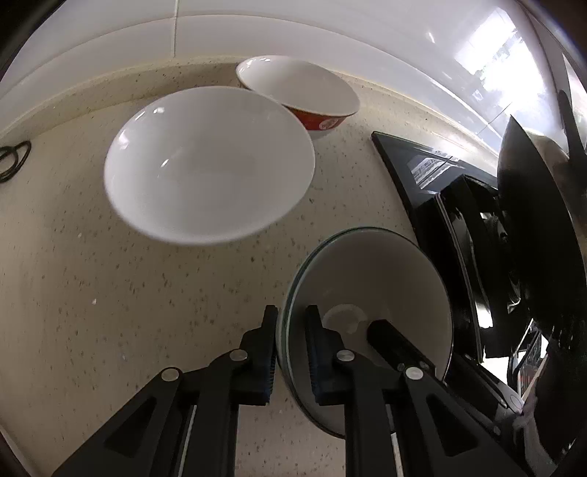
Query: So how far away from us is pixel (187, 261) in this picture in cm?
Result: ~12.7 cm
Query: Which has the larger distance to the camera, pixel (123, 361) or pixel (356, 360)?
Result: pixel (123, 361)
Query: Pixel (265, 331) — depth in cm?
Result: ~9.1 cm
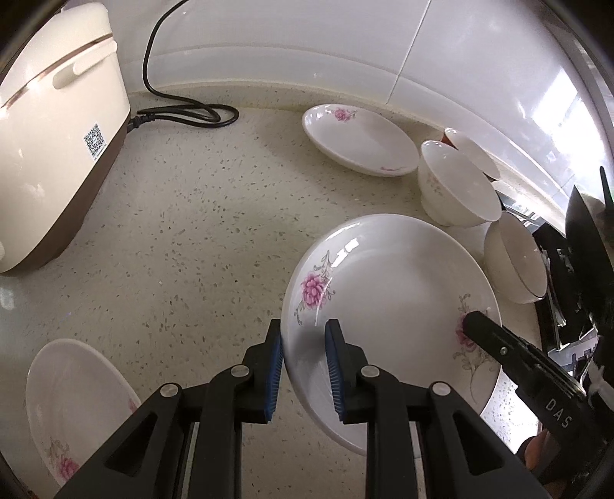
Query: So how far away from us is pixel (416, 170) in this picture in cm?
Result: ~27.3 cm
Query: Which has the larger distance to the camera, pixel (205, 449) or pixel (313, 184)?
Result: pixel (313, 184)
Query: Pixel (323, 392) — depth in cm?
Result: ~10.8 cm
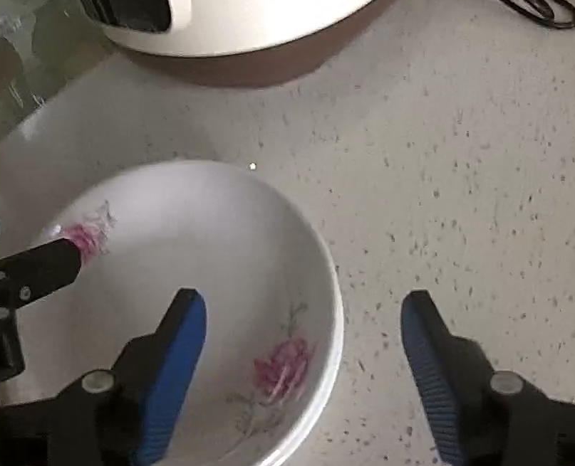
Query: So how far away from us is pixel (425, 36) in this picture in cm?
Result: ~32.3 cm
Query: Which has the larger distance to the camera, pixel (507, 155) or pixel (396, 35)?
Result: pixel (396, 35)
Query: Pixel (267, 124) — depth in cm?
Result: ~28.6 cm
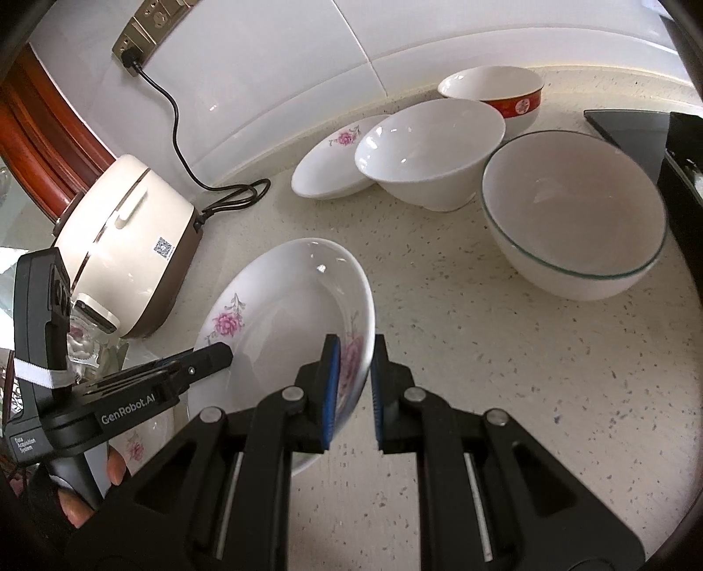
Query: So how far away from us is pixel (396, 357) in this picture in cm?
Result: ~16.5 cm
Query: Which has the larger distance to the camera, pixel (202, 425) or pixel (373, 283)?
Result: pixel (373, 283)
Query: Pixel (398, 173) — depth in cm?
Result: ~21.9 cm
